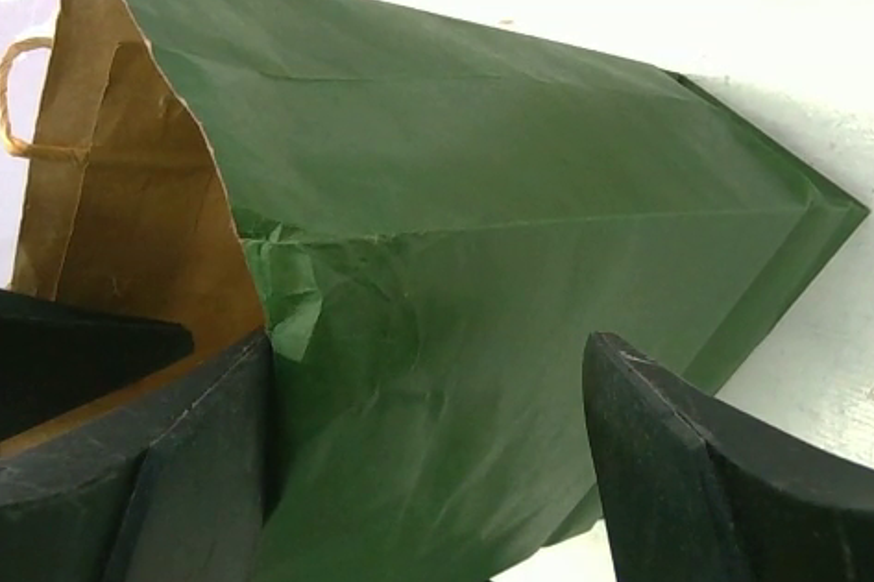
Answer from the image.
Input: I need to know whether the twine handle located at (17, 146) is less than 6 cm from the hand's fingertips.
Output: no
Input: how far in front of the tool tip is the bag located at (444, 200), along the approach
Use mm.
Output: Close to 26 mm.
